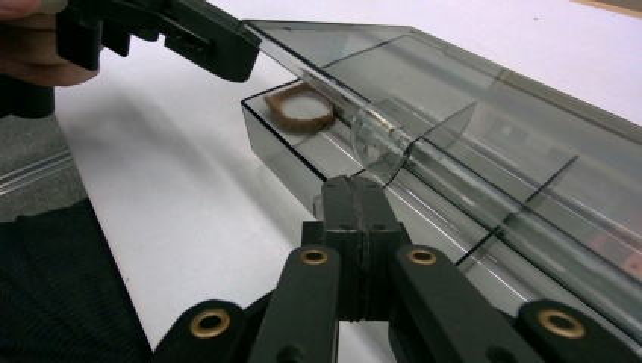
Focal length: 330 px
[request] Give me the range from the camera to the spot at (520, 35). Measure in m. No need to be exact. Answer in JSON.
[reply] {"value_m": 0.31}
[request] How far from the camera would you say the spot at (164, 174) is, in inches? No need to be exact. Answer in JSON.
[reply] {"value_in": 8}
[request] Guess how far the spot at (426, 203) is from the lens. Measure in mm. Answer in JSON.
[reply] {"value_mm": 173}
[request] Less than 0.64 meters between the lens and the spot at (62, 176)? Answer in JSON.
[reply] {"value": false}
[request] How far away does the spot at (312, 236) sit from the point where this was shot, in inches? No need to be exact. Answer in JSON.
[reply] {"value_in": 3}
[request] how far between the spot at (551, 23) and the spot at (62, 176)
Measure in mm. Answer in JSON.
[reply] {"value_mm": 1264}
